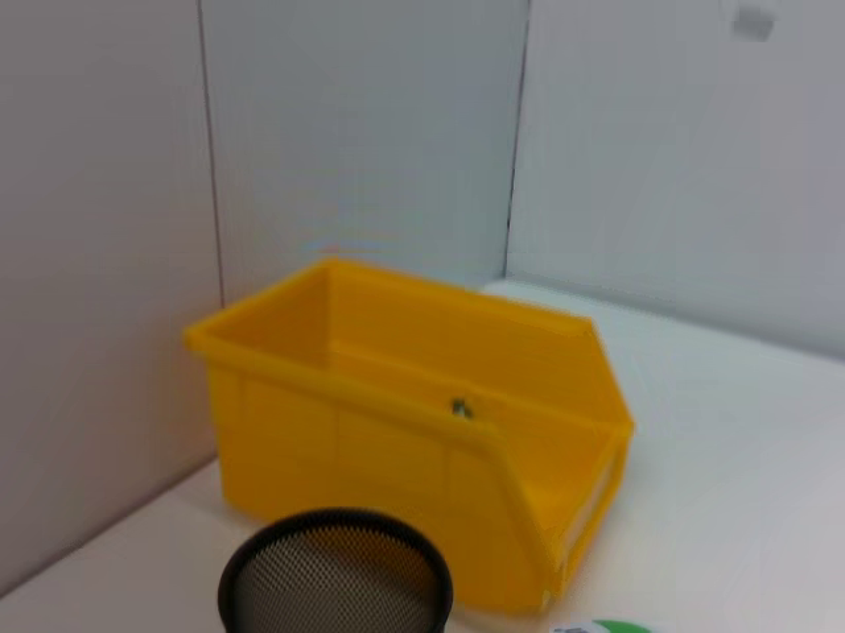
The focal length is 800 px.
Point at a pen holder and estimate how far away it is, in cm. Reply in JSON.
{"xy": [337, 586], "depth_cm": 32.5}
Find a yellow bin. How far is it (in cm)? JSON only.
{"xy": [423, 437], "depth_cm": 37.5}
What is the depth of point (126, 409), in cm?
46.6
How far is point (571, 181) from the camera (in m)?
0.791
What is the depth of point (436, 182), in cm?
70.4
